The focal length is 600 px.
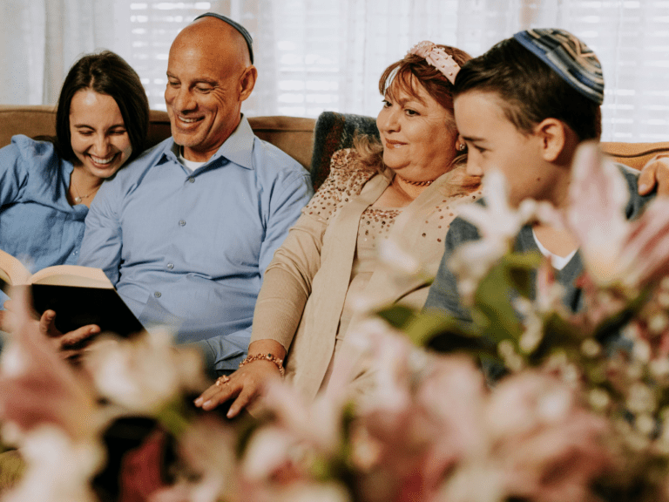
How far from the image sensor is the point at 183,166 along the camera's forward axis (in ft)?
5.77

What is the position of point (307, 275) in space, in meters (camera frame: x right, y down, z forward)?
(-0.07, 0.06, 1.46)

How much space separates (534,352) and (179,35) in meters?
1.55

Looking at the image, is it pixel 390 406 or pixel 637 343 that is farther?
pixel 637 343

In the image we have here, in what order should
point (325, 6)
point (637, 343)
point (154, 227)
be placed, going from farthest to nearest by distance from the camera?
point (325, 6) > point (154, 227) > point (637, 343)

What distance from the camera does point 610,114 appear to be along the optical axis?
2.50 meters

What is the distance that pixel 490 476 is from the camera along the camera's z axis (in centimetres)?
28

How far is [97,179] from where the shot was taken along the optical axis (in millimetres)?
1898

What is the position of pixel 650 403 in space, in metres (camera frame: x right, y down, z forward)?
(0.20, 0.10, 0.40)

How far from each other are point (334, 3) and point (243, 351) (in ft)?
5.60

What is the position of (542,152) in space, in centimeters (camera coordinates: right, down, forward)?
(30, -14, 89)

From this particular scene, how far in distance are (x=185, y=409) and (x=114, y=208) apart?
1.54 meters

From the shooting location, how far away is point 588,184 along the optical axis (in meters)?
0.34

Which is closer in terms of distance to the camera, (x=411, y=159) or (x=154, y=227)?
(x=411, y=159)

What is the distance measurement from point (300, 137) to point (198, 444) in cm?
168

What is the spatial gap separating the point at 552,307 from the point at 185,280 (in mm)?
1343

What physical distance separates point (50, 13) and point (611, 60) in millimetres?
2386

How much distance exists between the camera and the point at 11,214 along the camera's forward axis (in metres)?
1.81

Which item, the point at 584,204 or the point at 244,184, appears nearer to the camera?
the point at 584,204

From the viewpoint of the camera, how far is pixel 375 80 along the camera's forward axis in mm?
2596

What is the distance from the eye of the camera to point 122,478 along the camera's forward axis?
37 centimetres

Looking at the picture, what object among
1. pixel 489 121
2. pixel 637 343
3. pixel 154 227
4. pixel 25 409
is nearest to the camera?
pixel 25 409

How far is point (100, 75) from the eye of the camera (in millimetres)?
1733
